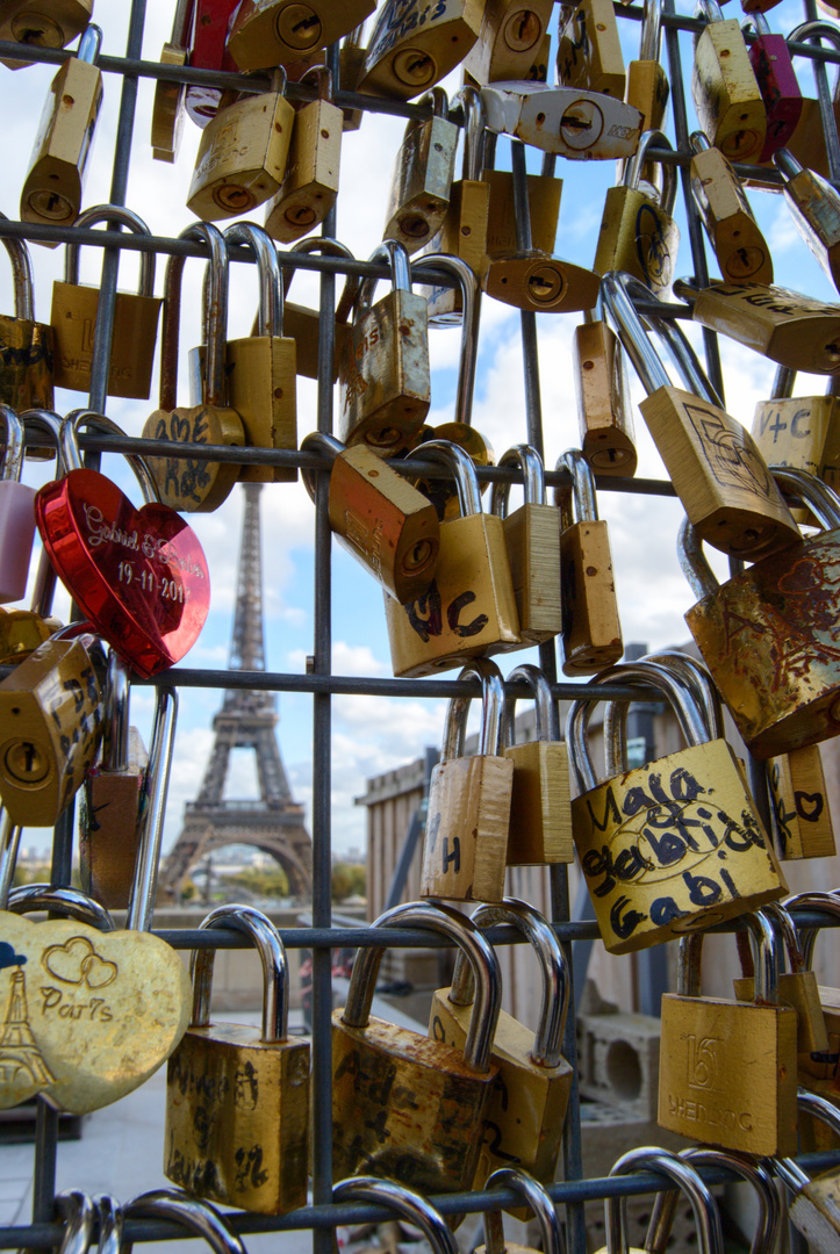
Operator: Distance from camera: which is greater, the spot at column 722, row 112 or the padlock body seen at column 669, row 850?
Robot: spot at column 722, row 112
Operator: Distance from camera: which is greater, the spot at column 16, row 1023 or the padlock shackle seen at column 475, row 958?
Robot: padlock shackle seen at column 475, row 958
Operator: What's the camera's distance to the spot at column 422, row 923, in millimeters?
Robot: 316
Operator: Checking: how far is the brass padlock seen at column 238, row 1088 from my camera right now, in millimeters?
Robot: 284
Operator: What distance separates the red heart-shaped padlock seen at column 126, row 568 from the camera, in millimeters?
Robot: 309
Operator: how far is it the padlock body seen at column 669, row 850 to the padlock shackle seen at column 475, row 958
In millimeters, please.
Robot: 56
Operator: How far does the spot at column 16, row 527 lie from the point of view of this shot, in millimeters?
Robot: 325
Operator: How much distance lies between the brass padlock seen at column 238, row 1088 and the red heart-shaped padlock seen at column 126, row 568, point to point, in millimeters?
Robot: 128
